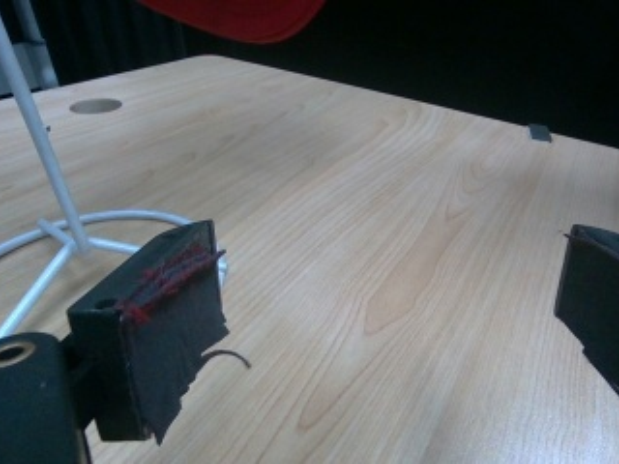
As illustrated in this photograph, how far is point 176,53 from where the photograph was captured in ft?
8.299

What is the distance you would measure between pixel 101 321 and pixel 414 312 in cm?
18.0

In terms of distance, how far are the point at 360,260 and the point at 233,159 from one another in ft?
0.546

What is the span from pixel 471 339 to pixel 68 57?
2417mm

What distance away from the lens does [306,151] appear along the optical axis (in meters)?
0.386

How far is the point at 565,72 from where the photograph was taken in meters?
1.046

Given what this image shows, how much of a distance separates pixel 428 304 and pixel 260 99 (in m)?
0.359

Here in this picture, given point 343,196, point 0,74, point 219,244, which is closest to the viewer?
point 219,244

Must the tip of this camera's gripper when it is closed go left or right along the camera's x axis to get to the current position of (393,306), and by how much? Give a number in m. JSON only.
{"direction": "right", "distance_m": 0.025}

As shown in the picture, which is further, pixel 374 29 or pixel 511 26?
pixel 374 29

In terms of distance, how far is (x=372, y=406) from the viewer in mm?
176

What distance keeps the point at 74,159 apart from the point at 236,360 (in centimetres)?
25.8

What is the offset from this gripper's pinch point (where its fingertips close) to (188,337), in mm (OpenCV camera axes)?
(-44, 13, -27)

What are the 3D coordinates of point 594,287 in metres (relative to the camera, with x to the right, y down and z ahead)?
(0.059, 0.011, 0.081)

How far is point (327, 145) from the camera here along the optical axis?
395 millimetres

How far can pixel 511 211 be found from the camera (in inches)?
12.00

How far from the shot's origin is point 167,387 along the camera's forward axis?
0.253 feet

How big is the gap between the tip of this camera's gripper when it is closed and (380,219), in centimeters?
18.6

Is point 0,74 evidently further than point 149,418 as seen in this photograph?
Yes

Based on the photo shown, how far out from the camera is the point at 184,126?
0.426m

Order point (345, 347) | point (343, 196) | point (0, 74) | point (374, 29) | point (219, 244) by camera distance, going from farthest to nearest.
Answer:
point (0, 74) → point (374, 29) → point (343, 196) → point (219, 244) → point (345, 347)

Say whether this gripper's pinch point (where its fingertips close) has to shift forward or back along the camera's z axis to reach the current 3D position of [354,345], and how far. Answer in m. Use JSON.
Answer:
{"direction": "forward", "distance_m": 0.091}

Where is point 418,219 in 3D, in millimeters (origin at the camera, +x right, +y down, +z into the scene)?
(79, -9, 295)

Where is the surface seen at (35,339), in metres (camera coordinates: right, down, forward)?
(-0.040, 0.016, 0.066)

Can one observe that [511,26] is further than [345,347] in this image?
Yes

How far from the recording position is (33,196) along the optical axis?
313 mm

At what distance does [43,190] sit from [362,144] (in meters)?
0.262
